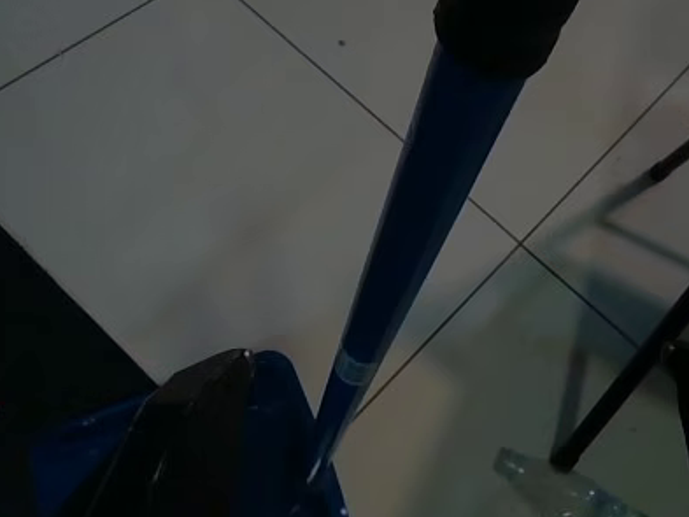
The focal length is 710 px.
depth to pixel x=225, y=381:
3.9 in
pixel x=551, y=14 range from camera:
2.5 in
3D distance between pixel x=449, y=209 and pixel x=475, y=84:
0.9 in
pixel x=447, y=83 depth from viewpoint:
2.9 in
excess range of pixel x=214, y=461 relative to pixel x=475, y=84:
0.8 in
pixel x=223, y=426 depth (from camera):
3.8 in
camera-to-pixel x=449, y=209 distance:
3.7 in
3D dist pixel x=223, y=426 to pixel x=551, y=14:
2.6 in
